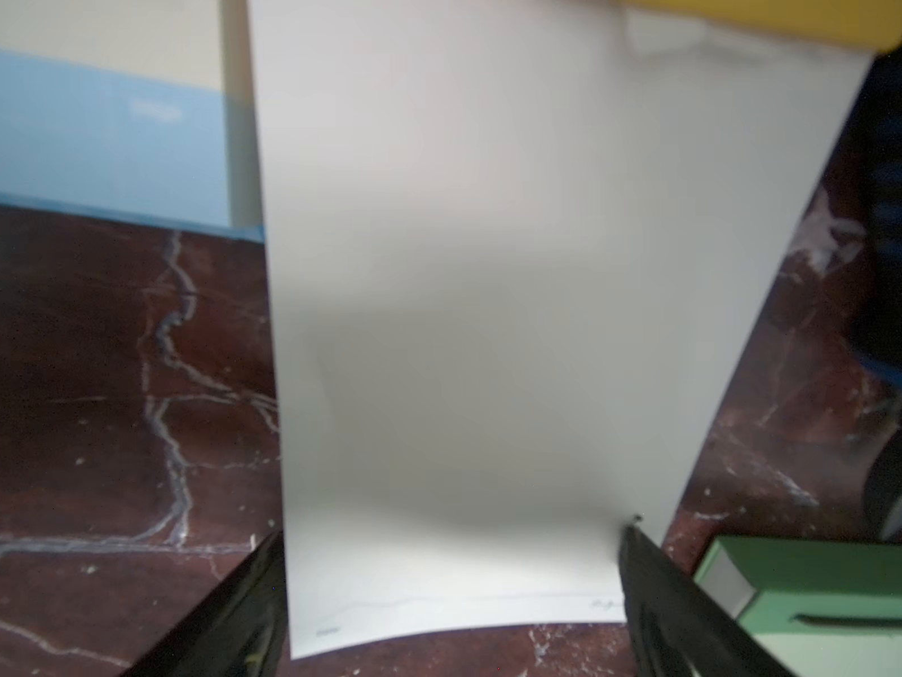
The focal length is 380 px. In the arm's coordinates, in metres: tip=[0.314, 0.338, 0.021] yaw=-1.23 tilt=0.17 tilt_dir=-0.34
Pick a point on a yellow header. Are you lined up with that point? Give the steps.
Yellow header: at (884, 24)
Spot straight below the gripper: (452, 521)
Gap right in the picture ≈ 0.060 m
Gap up in the picture ≈ 0.100 m
Picture right, in the arm's axes = (cos(yaw), sin(yaw)) = (cos(-1.23), sin(-1.23)) = (0.334, -0.942)
Picture up, in the arm's axes = (-sin(yaw), cos(yaw)) = (0.942, 0.334)
Move = gap right × picture right + gap up × picture up = 0.060 × (0.334, -0.942) + 0.100 × (0.942, 0.334) = (0.114, -0.023) m
Goal = tip + move = (0.314, 0.338) + (0.114, -0.023) = (0.428, 0.315) m
Distance to move = √(0.114² + (-0.023)²) = 0.116 m
Lined up (within 0.02 m)? 0.116 ≥ 0.02, so no
